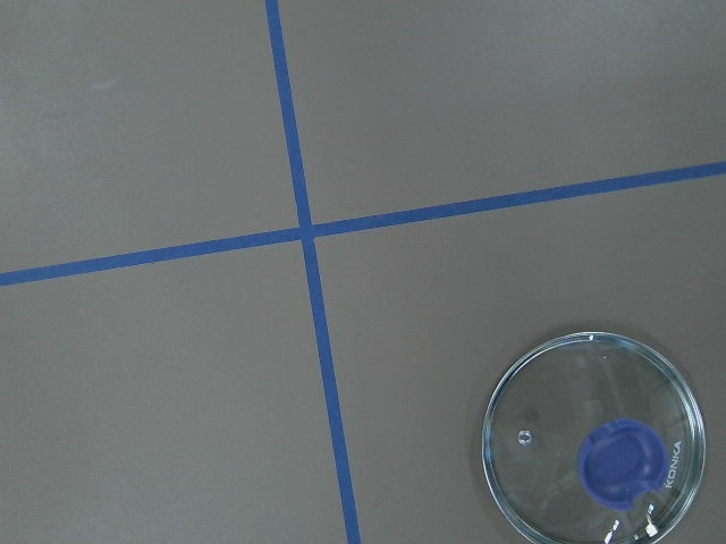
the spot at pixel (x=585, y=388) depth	16.3 in
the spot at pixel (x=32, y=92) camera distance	16.7 in
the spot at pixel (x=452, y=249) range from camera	16.5 in
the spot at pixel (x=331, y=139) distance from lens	16.7 in
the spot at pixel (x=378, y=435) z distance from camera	16.3 in
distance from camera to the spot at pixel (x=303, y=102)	16.7 in
